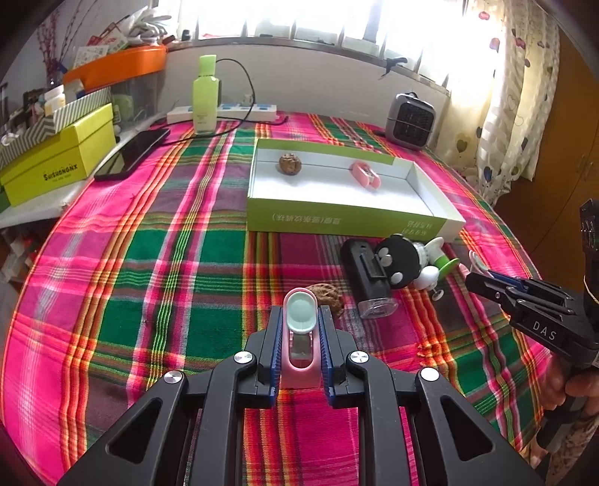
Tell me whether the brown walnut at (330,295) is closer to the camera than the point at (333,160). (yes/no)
yes
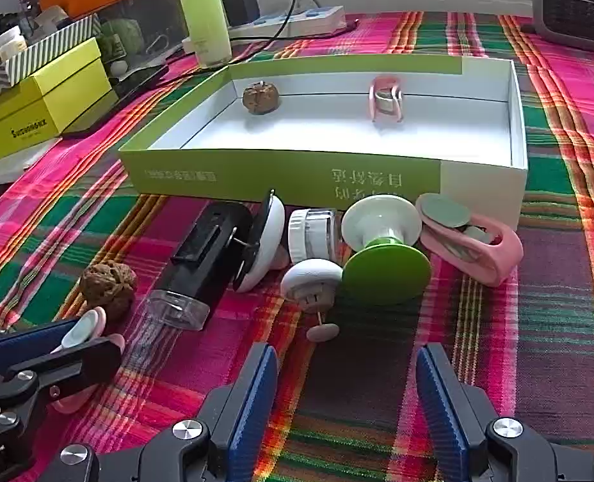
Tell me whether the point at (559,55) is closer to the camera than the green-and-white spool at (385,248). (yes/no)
no
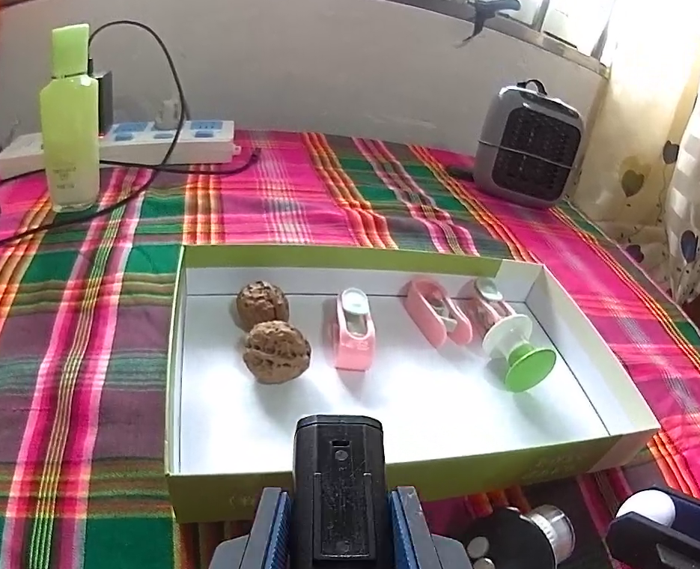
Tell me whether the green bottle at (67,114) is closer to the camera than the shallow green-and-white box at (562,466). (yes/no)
no
